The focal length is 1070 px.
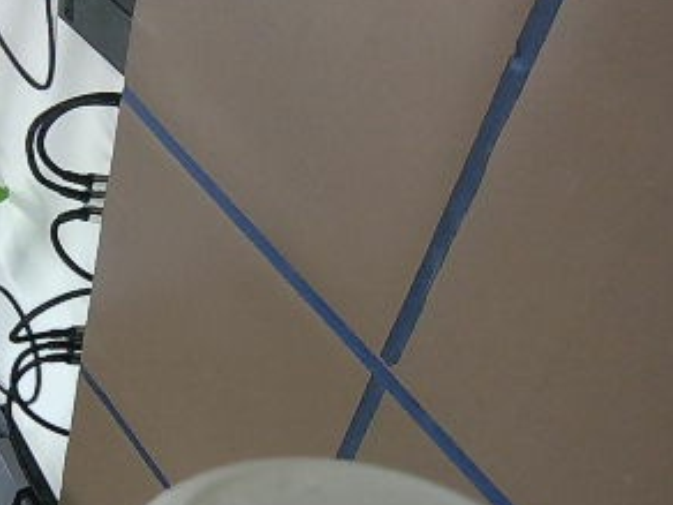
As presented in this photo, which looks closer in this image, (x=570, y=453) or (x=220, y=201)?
(x=570, y=453)

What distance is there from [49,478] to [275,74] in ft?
2.234

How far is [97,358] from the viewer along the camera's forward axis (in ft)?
2.425

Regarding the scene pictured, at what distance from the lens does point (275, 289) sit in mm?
550

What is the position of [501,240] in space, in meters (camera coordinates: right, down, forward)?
(0.063, -0.004, 0.425)

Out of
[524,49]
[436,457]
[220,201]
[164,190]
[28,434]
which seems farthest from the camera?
[28,434]

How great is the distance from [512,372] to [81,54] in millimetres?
473

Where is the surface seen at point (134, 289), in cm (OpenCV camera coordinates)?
(-12.7, 2.3, 66.9)

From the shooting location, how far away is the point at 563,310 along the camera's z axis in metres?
0.411

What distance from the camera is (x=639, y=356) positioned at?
390mm

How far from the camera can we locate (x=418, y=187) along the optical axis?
45.3 cm

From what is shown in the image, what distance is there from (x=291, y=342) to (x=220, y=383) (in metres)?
0.085

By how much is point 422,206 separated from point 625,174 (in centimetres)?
9.9

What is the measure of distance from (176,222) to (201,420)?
0.127 metres

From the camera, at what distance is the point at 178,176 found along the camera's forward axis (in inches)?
23.39

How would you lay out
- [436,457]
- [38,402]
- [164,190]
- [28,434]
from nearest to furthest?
[436,457], [164,190], [38,402], [28,434]

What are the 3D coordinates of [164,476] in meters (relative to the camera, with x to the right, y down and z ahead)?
(-0.115, 0.151, 0.709)

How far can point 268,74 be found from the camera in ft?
1.670

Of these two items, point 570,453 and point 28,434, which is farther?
point 28,434

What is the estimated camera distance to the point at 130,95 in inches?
24.01

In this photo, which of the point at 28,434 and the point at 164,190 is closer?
the point at 164,190

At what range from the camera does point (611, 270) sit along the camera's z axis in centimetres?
39.0

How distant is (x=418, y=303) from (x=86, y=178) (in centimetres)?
35.0
